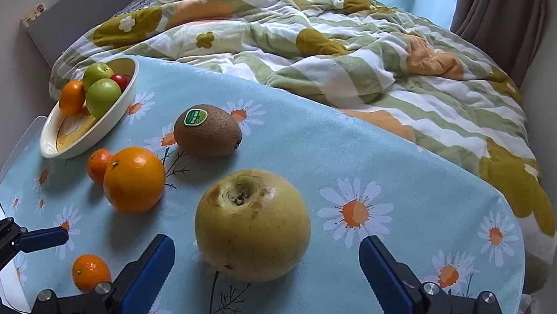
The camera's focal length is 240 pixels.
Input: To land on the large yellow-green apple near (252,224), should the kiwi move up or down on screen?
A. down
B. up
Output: A
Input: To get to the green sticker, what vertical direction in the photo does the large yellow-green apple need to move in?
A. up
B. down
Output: A
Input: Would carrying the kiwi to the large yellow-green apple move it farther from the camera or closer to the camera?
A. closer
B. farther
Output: A
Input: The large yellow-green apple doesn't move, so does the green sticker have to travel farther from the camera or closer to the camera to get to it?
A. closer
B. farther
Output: A
